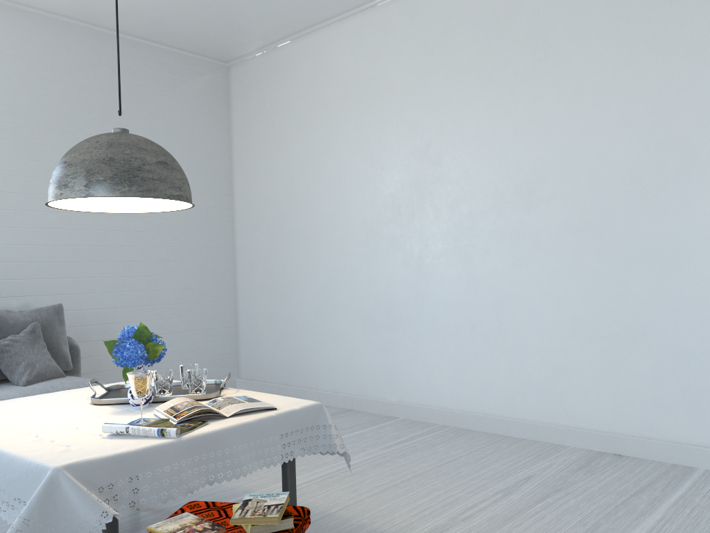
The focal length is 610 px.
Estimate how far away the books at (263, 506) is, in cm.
176.3
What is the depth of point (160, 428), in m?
2.240
